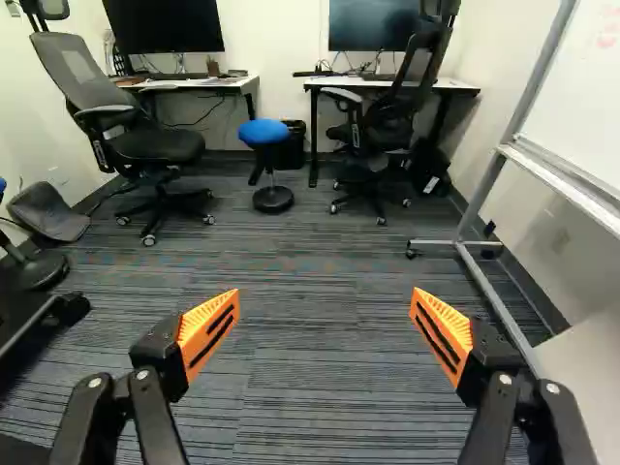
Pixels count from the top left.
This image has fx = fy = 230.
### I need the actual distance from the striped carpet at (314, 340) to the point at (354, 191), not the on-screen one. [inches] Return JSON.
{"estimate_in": 52.8}

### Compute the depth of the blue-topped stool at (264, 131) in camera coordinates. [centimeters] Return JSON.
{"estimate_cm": 138.7}

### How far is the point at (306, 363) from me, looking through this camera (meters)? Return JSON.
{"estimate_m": 0.937}

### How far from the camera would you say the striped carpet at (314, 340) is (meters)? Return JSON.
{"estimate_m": 1.011}

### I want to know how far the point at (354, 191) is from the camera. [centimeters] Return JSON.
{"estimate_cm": 197.7}

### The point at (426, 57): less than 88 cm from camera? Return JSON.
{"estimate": false}

